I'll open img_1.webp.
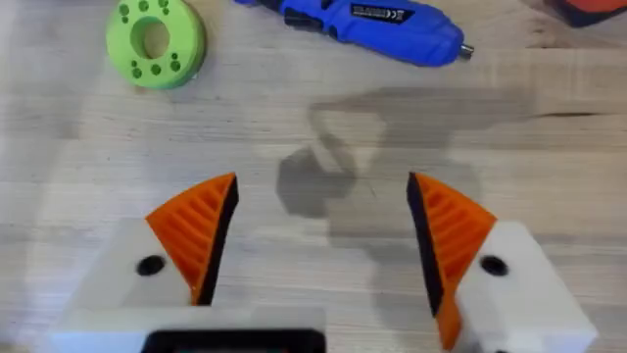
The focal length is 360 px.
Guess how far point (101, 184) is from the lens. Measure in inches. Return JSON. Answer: {"estimate_in": 14.6}
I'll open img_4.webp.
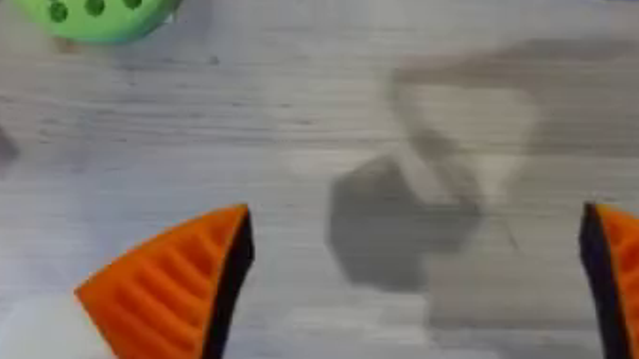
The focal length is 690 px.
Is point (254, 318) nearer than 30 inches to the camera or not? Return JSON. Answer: {"estimate": true}
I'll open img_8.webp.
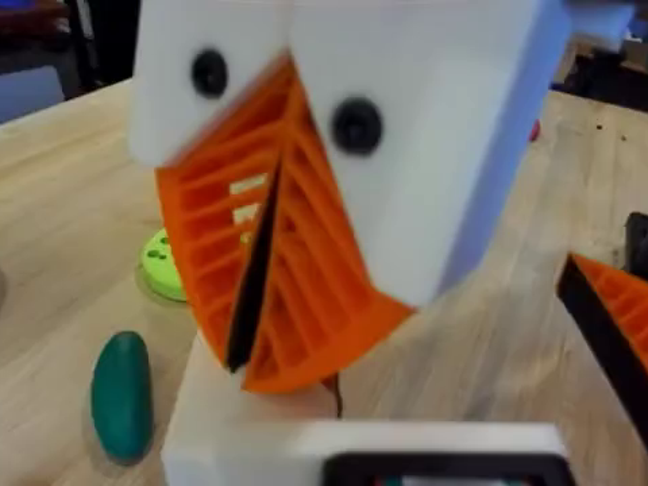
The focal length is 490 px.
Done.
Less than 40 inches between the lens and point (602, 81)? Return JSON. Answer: {"estimate": false}
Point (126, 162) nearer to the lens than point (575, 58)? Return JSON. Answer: {"estimate": true}
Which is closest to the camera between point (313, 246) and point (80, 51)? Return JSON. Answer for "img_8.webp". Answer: {"estimate": "point (313, 246)"}
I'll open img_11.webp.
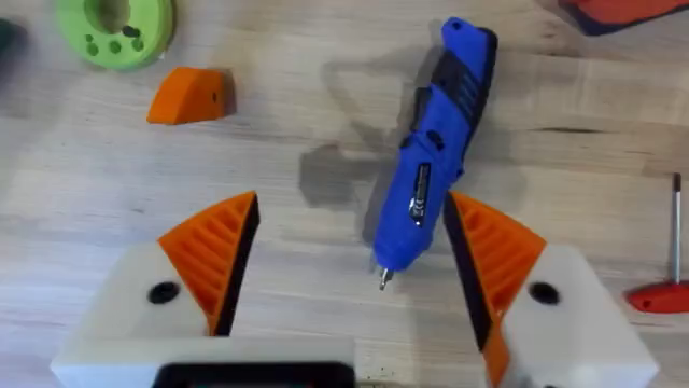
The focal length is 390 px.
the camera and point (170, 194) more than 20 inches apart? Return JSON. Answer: {"estimate": false}
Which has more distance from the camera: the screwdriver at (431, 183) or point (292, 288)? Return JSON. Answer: {"estimate": "point (292, 288)"}
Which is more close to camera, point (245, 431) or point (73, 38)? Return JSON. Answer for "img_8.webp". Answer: {"estimate": "point (245, 431)"}
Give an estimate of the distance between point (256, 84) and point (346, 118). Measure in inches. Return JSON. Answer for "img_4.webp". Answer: {"estimate_in": 1.9}
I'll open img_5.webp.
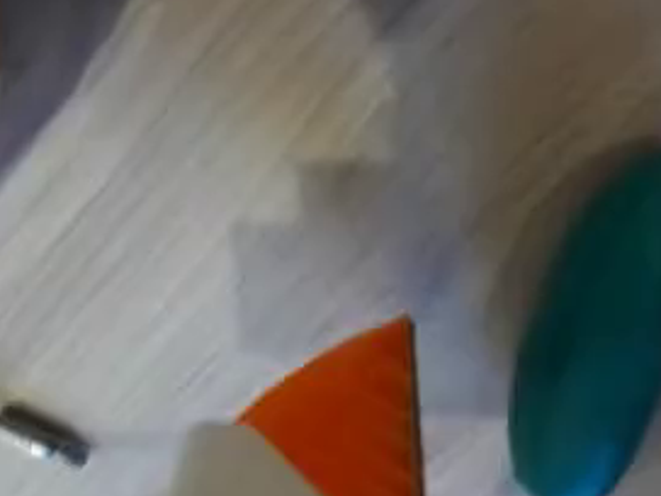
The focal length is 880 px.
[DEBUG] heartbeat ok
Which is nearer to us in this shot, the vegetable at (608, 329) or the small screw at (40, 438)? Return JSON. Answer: {"estimate": "vegetable"}
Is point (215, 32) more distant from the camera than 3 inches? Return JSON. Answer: {"estimate": true}
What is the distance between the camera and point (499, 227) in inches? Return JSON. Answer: {"estimate_in": 7.7}
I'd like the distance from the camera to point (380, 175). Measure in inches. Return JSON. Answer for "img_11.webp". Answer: {"estimate_in": 13.7}
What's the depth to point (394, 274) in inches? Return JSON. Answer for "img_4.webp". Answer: {"estimate_in": 13.8}
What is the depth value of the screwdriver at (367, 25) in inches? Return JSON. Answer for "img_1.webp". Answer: {"estimate_in": 11.5}
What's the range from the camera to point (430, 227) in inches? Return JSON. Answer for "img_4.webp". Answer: {"estimate_in": 13.6}
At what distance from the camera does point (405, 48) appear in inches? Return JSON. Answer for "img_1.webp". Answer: {"estimate_in": 11.8}
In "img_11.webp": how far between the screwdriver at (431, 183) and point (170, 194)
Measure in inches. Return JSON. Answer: {"estimate_in": 9.2}
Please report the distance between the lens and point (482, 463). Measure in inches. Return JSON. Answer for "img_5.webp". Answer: {"estimate_in": 9.0}
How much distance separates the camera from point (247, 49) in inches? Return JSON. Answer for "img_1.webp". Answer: {"estimate_in": 13.5}
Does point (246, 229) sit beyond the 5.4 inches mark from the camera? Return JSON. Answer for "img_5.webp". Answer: {"estimate": true}
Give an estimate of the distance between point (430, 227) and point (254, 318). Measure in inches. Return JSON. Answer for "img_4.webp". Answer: {"estimate_in": 4.1}
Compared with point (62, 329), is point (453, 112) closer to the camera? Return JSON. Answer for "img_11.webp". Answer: {"estimate": true}
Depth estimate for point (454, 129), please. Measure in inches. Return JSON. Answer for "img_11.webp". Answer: {"estimate_in": 11.7}
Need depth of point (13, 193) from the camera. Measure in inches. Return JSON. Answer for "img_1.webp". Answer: {"estimate_in": 14.9}
